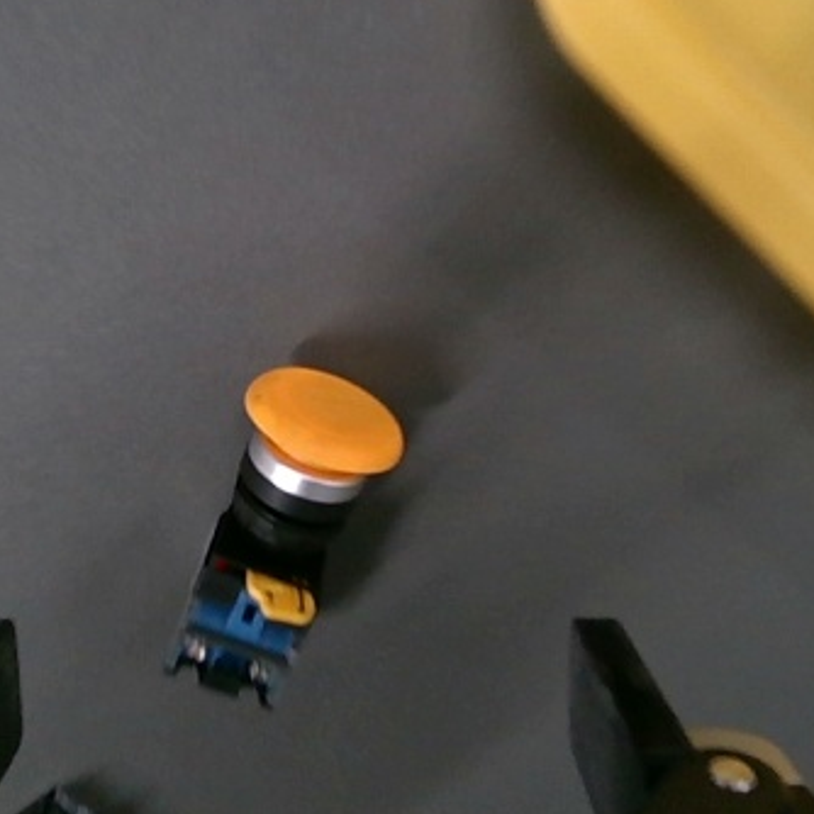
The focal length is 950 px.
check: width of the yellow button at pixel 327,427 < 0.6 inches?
No
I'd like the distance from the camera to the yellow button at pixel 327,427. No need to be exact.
8 inches
